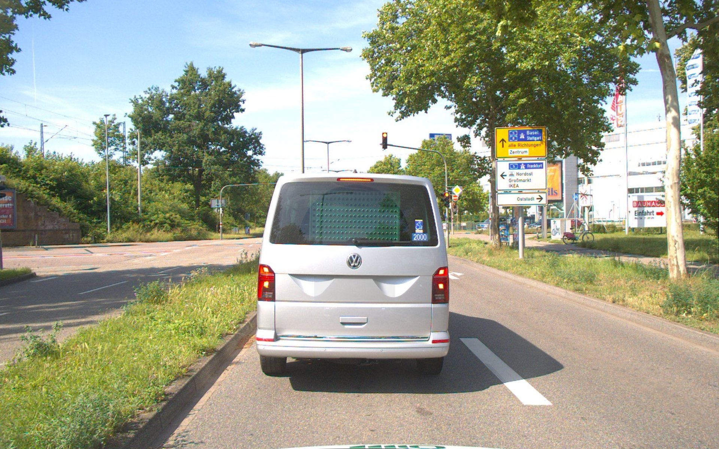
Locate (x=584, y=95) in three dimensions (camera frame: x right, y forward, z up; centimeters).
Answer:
(845, 2330, 461)

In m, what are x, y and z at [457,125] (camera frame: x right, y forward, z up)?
(4.27, 27.96, 4.19)

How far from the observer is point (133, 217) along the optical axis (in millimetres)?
54151

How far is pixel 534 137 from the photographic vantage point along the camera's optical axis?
23374 mm

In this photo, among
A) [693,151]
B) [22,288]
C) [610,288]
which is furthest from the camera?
[693,151]

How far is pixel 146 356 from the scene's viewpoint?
5.87 meters

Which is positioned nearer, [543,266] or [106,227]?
[543,266]

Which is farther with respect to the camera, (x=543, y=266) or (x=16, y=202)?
(x=16, y=202)

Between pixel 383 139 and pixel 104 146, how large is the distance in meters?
41.9

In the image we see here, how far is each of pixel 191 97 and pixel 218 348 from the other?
7520 centimetres

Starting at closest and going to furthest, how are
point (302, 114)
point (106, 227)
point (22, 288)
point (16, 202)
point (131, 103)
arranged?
point (22, 288), point (302, 114), point (16, 202), point (106, 227), point (131, 103)

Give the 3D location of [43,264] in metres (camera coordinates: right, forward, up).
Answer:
(-14.68, 27.54, -1.90)

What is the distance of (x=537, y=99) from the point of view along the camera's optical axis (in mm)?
28576

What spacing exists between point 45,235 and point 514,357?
158 ft

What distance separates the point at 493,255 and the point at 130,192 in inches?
1955

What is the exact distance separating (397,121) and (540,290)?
43.1 ft

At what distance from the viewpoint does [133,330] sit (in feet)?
24.1

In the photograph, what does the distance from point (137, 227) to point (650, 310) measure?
4955 cm

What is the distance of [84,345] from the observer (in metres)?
6.60

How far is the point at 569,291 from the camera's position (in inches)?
510

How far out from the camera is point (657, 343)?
25.9ft

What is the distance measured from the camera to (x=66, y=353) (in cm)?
617

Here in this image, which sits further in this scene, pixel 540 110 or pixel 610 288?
pixel 540 110
